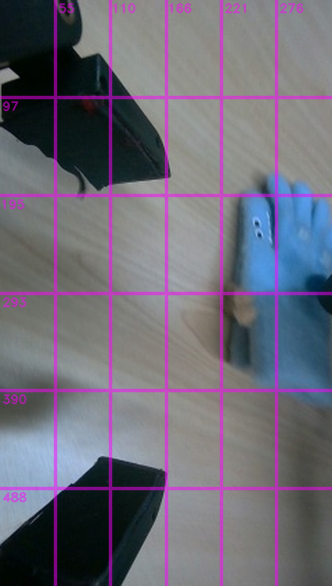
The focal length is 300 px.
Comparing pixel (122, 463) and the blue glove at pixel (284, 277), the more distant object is the blue glove at pixel (284, 277).
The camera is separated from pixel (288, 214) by 18 cm.
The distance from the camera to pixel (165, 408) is 14 cm.
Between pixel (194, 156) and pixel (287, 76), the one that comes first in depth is pixel (194, 156).
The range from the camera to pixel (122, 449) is 13 cm.
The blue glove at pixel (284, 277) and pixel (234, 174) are 7 cm apart.
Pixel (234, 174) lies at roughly 18 cm from the camera.
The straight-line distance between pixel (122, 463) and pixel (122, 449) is 4 cm.
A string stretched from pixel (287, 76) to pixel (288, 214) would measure 11 cm.
